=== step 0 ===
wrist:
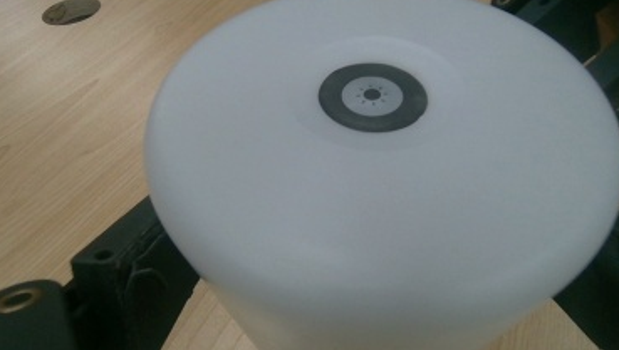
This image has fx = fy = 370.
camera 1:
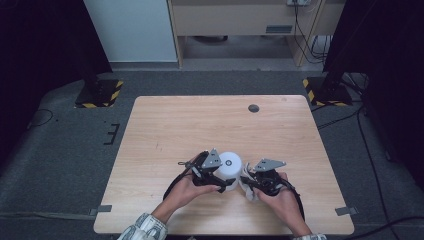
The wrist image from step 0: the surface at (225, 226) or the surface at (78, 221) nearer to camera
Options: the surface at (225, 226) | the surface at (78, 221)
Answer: the surface at (225, 226)
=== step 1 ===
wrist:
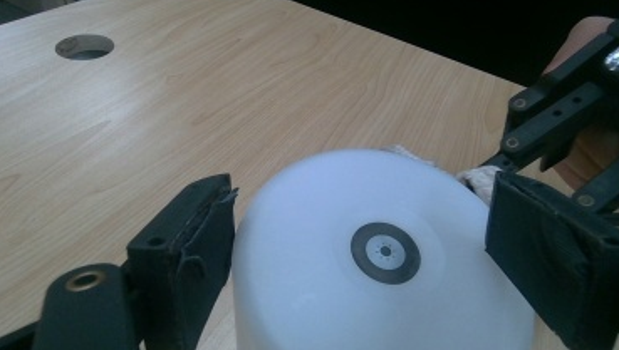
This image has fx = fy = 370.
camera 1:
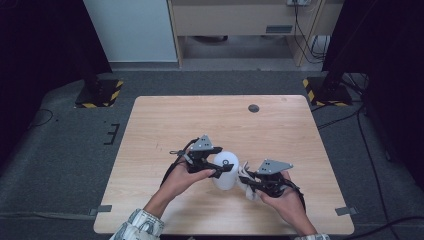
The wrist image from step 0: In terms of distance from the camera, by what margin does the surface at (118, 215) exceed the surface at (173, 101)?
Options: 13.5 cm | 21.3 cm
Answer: 13.5 cm
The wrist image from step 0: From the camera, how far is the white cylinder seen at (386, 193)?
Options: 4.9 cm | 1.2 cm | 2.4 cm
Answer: 4.9 cm
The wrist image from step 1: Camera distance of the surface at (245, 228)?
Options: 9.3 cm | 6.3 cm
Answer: 9.3 cm
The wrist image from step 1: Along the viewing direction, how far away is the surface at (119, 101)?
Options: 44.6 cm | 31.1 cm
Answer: 31.1 cm
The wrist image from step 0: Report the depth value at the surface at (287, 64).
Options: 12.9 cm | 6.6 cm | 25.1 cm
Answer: 6.6 cm
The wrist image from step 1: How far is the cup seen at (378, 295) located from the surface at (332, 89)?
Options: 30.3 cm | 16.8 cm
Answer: 30.3 cm
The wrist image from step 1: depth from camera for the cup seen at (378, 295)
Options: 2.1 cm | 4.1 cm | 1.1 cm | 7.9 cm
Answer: 7.9 cm
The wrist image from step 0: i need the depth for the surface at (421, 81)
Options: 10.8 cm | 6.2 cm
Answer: 6.2 cm
